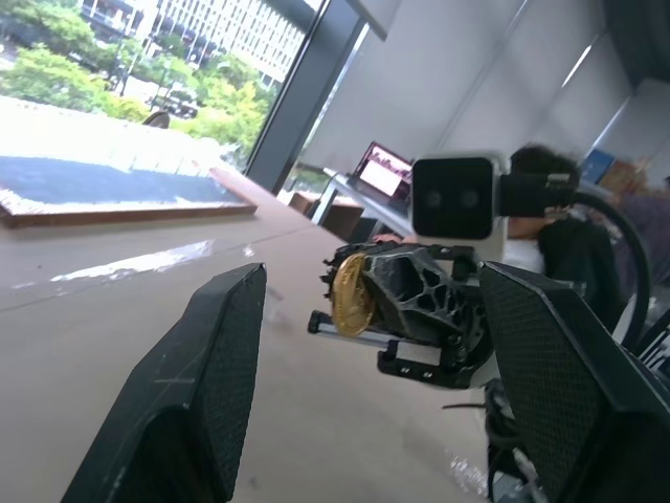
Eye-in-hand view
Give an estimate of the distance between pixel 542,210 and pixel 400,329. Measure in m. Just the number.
0.101

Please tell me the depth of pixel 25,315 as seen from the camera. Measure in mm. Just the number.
287

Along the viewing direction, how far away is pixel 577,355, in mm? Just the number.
64

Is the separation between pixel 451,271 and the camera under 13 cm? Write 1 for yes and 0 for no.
0

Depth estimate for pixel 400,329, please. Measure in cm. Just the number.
14.7

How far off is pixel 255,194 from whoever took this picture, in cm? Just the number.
88.1

